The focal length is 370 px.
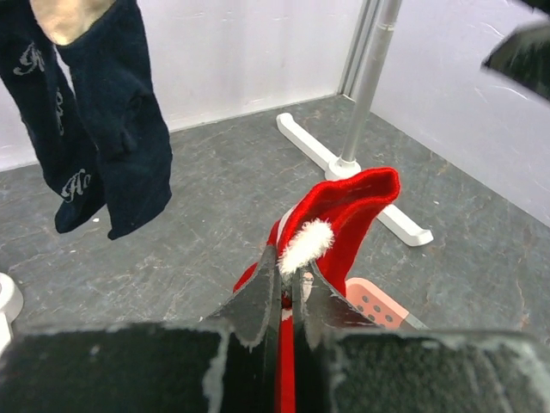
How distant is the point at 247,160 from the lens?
2.108 feet

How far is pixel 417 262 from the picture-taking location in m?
0.524

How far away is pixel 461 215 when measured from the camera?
625 mm

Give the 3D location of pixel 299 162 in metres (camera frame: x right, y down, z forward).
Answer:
(0.045, -0.079, 0.665)

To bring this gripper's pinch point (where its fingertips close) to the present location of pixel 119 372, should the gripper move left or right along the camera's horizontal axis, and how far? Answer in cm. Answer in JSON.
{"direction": "left", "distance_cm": 1.9}

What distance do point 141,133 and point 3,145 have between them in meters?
0.404

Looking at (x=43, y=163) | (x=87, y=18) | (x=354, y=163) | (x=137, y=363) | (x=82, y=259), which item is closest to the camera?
(x=137, y=363)

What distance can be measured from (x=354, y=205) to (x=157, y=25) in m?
0.563

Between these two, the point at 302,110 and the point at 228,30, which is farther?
the point at 302,110

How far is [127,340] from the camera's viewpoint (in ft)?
0.111

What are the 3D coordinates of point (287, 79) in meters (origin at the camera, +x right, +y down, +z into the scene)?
(0.028, -0.277, 0.811)

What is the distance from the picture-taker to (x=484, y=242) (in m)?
0.582

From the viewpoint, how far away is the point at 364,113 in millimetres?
549

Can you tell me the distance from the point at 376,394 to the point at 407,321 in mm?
355

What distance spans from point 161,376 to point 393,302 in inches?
14.34

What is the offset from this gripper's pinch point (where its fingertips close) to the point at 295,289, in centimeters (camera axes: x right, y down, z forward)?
(0.0, 0.3, -5.1)

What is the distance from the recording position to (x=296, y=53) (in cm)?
78.2

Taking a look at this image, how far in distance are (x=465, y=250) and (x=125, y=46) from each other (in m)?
0.535

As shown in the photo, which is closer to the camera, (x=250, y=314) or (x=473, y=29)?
(x=250, y=314)

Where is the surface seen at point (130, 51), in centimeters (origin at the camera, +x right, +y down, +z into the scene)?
(-8.8, -9.5, 23.1)

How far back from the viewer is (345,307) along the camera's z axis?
0.085m

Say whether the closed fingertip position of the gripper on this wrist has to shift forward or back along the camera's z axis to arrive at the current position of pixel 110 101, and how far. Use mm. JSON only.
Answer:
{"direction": "forward", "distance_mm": 70}

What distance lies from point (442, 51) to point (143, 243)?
0.670 meters

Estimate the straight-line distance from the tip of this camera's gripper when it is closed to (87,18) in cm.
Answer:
15.2

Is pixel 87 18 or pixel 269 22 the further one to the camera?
pixel 269 22

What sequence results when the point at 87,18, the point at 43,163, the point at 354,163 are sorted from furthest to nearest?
the point at 354,163 > the point at 43,163 > the point at 87,18

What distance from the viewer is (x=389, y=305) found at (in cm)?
36.0
